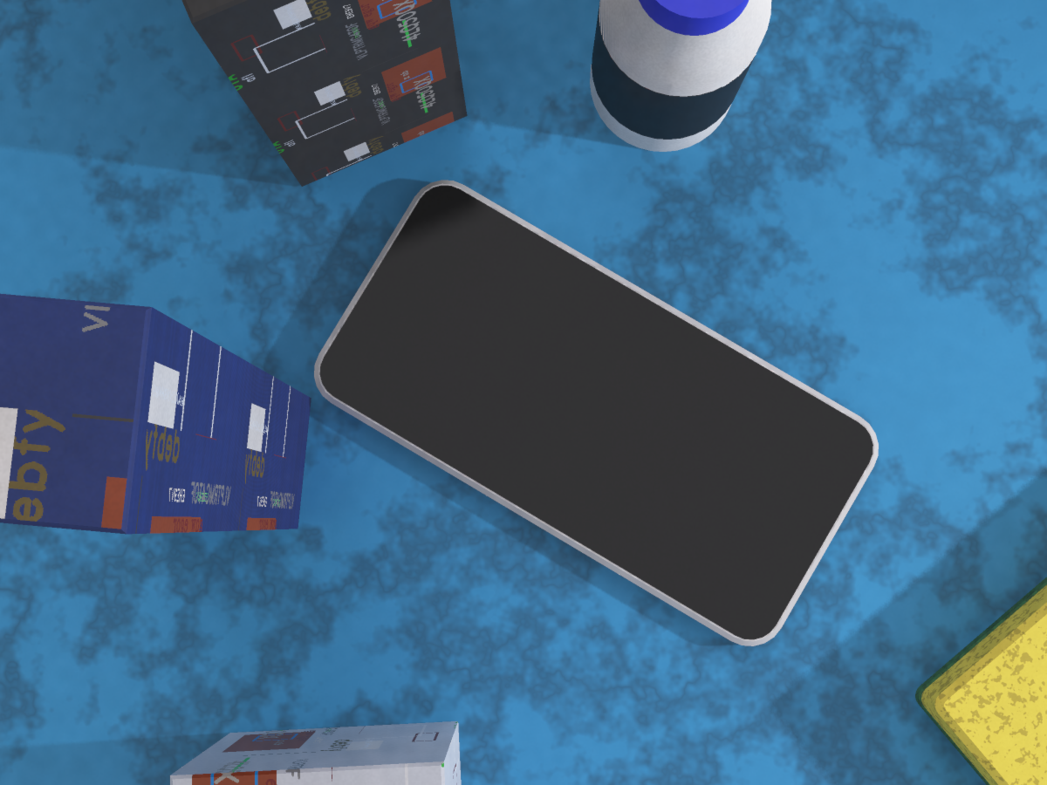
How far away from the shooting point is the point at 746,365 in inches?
17.50

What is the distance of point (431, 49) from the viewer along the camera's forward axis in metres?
0.385

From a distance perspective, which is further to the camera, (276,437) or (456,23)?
(456,23)

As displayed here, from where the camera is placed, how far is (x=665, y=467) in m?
0.442

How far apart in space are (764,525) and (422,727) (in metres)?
0.116

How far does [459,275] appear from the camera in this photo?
44.7cm

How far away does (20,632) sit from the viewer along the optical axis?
0.447 metres

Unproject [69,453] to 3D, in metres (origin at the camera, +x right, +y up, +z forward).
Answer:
(-0.078, -0.010, 0.257)

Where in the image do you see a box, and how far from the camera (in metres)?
(140, 425), 0.259 metres

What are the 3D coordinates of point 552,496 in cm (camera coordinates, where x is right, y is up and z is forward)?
(0.9, -3.1, 44.1)

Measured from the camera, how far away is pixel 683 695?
17.49 inches

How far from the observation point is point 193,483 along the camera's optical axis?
0.304 m

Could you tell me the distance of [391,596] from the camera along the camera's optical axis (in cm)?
44.7

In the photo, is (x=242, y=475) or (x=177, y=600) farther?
(x=177, y=600)

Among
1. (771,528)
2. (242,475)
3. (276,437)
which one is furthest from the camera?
(771,528)

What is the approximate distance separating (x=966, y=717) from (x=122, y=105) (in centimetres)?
30.8

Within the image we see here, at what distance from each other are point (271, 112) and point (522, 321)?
0.341 ft

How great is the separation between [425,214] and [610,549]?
0.114 meters
